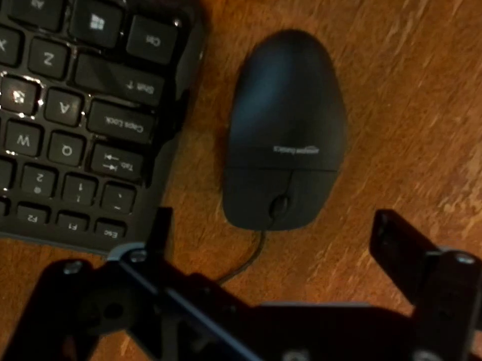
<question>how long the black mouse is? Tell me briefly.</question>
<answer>Around 0.104 metres, longest side.</answer>
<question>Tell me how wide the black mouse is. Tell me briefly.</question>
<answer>Approximately 0.058 metres.</answer>
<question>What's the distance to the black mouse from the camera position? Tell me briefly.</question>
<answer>The depth is 0.168 metres.</answer>
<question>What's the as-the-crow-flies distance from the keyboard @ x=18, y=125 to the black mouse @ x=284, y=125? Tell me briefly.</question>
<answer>Around 0.119 metres, point to point.</answer>
